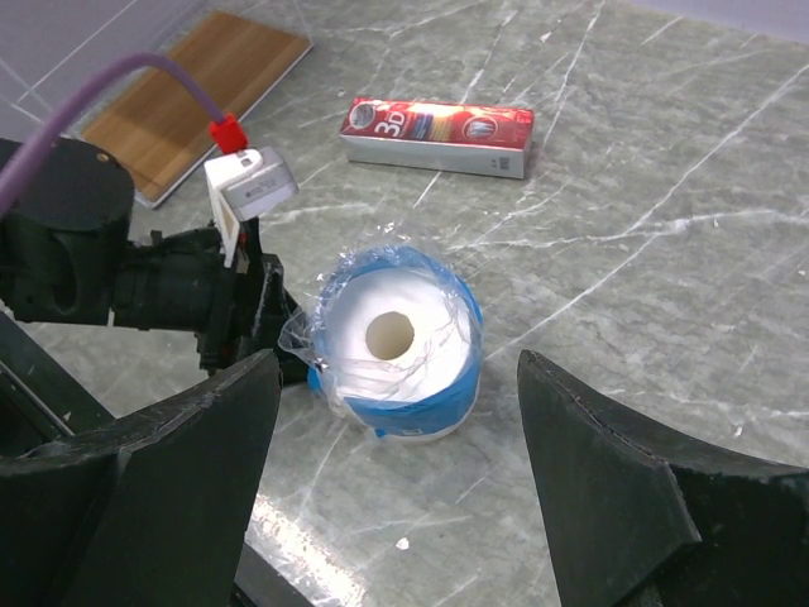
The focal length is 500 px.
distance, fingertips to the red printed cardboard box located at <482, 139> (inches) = 15.1
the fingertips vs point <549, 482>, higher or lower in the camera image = higher
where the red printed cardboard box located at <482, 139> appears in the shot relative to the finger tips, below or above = above
